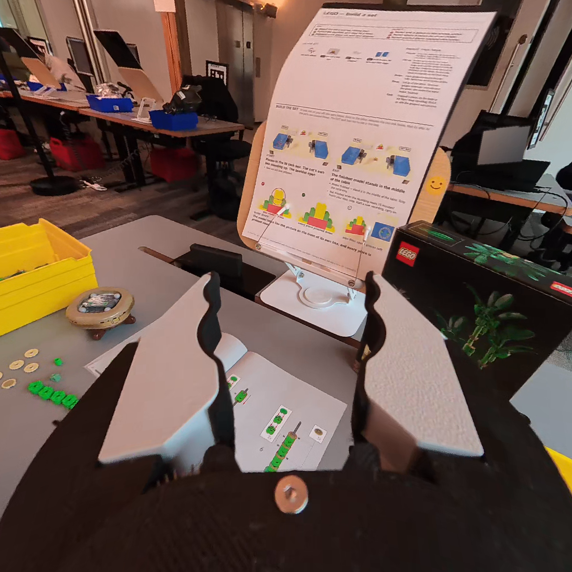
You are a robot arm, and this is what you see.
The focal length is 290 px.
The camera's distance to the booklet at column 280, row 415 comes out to 41.6 centimeters.
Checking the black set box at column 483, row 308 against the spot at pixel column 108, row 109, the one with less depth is the black set box at column 483, row 308.
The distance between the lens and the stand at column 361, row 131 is 43.7 centimeters.
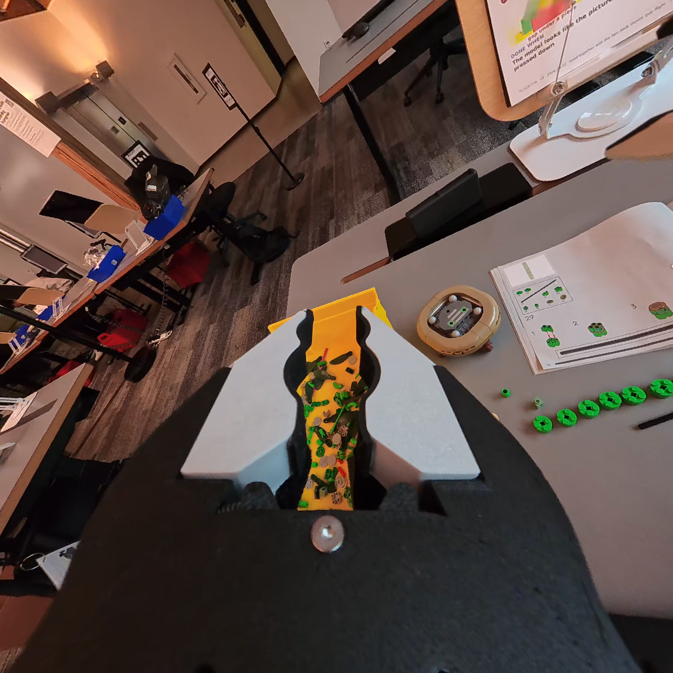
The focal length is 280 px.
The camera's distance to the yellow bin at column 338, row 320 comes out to 46.9 centimeters.
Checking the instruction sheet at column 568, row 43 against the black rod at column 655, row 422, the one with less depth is the black rod.
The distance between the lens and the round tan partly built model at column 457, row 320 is 36.2 centimeters.
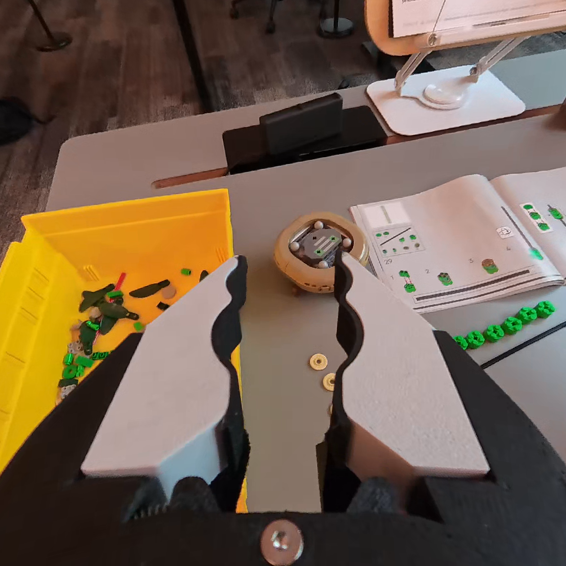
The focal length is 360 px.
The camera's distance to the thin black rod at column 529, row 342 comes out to 35.9 centimeters.
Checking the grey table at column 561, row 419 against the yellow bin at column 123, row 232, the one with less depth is the grey table.
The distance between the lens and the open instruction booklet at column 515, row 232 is 42.0 centimeters.
